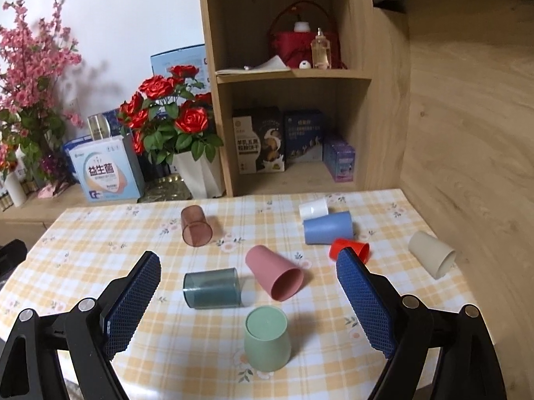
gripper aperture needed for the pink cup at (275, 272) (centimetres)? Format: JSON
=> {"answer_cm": 6.5}
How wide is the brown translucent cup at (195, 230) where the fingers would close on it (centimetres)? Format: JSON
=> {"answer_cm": 6.3}
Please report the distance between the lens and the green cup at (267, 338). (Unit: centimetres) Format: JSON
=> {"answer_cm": 24.7}
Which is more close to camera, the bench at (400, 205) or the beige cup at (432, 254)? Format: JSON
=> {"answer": "beige cup"}
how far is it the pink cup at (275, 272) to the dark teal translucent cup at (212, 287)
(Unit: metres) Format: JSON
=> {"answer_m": 0.107}
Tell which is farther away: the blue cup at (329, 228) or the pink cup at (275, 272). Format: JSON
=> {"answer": "blue cup"}
